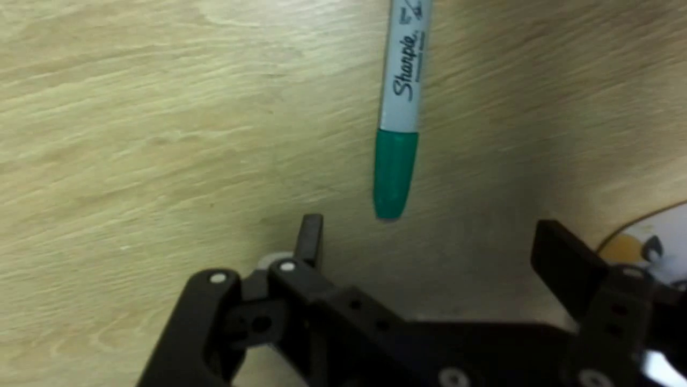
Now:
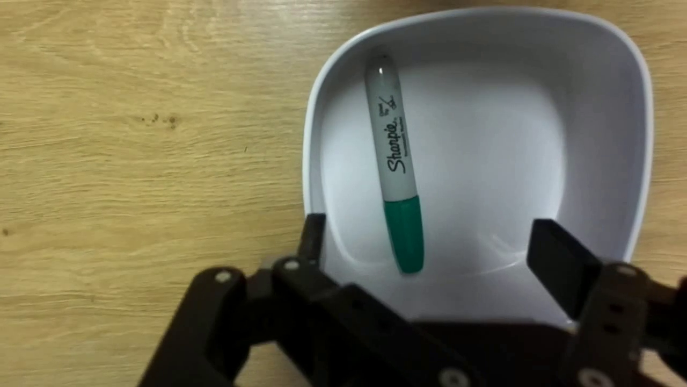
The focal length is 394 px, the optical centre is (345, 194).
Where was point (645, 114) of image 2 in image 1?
out of view
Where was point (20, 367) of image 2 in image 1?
out of view
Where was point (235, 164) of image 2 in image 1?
hidden
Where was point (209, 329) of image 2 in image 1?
on the gripper
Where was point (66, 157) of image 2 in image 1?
hidden
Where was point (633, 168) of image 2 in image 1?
out of view
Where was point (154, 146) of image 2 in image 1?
hidden
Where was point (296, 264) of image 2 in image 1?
on the gripper
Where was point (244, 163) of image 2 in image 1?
hidden
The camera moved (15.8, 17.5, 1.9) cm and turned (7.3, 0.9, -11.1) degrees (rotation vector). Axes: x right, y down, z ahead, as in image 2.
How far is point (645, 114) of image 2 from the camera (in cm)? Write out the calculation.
In image 1: out of view, so can't triangulate
Estimated depth ≈ 19.6 cm
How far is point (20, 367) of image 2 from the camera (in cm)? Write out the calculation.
In image 1: out of view, so can't triangulate
Estimated depth ≈ 28.7 cm
